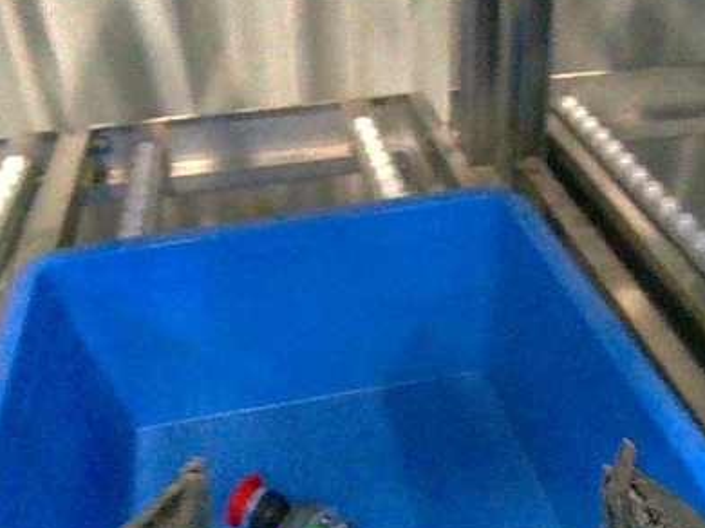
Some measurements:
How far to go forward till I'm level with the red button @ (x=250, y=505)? 27.5 centimetres
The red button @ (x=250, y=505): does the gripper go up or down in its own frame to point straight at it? down
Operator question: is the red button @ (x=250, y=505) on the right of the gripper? no
